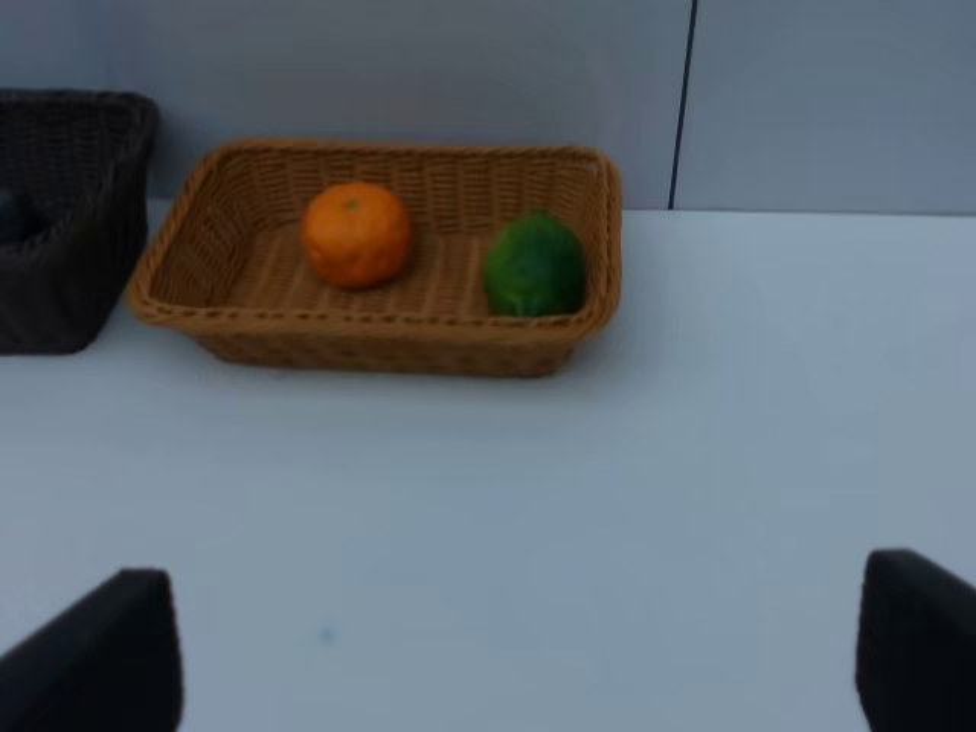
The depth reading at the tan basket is 540 millimeters.
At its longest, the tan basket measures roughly 296 millimeters.
